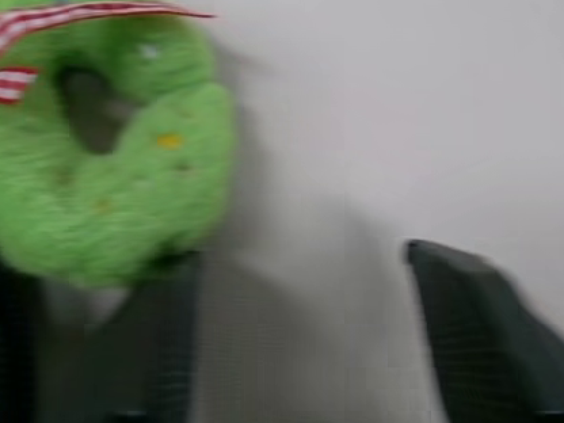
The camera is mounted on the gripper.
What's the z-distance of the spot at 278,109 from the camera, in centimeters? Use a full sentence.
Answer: The estimated depth of the spot at 278,109 from the camera is 13.3cm.
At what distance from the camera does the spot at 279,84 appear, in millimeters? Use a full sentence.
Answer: The camera sees the spot at 279,84 at a depth of 136mm.
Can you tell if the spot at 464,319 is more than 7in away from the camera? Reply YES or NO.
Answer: NO
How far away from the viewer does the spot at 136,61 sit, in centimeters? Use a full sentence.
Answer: Looking through the camera, the spot at 136,61 is about 11.2cm away.
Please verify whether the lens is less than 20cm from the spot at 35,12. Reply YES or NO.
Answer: YES
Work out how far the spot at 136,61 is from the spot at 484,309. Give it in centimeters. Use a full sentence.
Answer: The spot at 136,61 and the spot at 484,309 are 8.2cm apart.
